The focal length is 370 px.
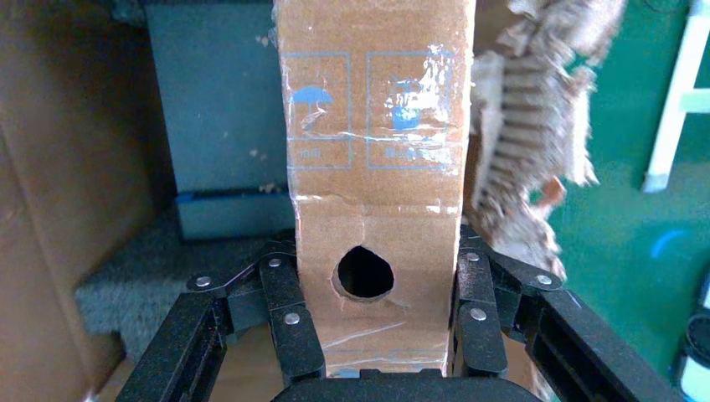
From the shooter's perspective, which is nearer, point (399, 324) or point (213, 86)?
point (399, 324)

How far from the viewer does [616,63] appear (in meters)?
0.34

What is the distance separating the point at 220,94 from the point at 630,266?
48.7cm

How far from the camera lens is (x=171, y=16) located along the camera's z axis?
0.935ft

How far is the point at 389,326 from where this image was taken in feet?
0.39

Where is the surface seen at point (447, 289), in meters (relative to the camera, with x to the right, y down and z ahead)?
(0.028, 0.026, 0.114)

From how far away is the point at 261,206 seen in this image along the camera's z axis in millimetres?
333

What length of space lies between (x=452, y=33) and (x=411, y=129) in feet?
0.09

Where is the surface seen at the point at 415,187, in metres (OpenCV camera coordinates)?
(0.017, -0.005, 0.105)

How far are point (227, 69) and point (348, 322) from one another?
10.17 inches

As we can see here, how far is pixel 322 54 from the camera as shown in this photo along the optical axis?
9.5cm

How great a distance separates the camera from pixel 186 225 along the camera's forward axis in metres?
0.33

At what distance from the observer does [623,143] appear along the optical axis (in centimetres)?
37.2

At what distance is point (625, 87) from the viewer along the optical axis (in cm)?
35.0

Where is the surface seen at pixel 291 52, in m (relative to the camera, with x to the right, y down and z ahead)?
(-0.017, -0.040, 0.095)

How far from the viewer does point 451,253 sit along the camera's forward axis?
0.11 meters

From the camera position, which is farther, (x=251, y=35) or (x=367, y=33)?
(x=251, y=35)

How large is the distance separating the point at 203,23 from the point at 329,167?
0.26 meters

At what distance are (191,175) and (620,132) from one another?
0.42 metres

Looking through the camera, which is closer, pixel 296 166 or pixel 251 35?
pixel 296 166

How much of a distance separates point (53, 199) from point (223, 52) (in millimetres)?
171
